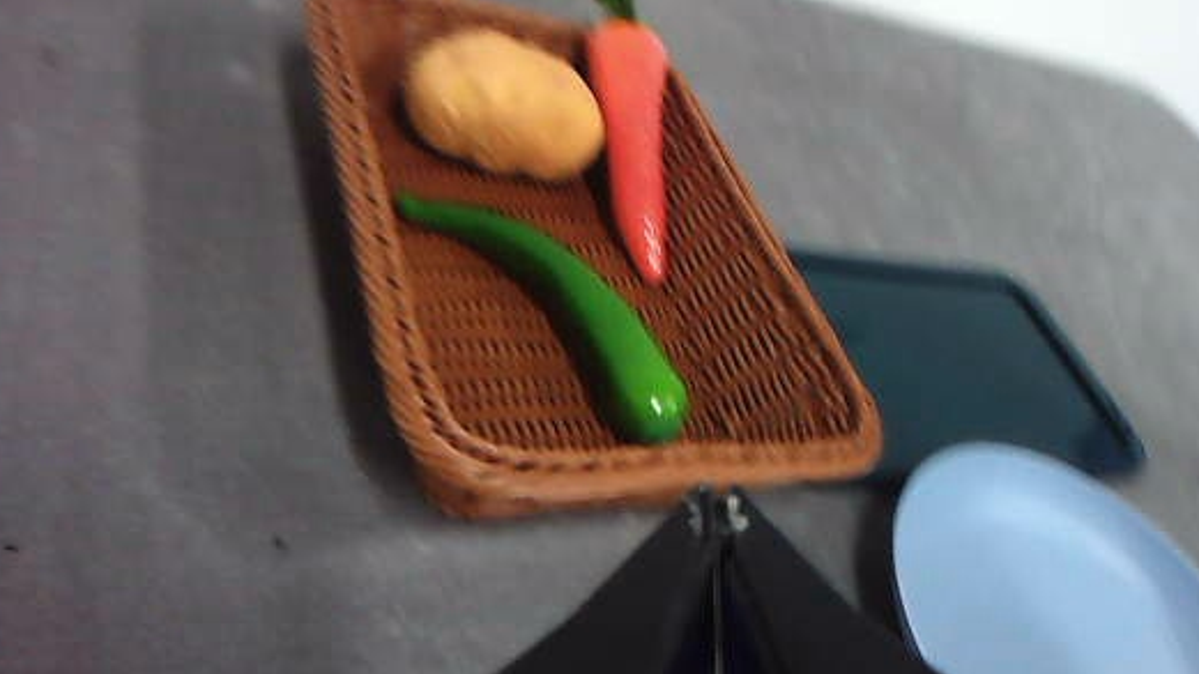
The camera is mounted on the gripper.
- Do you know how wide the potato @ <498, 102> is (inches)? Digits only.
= 2.3
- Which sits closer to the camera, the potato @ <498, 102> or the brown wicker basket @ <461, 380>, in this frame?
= brown wicker basket
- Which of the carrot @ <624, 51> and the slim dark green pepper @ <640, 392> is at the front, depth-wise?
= slim dark green pepper
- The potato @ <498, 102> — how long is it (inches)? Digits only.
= 3.6
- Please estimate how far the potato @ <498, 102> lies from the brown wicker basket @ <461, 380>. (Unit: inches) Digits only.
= 5.3
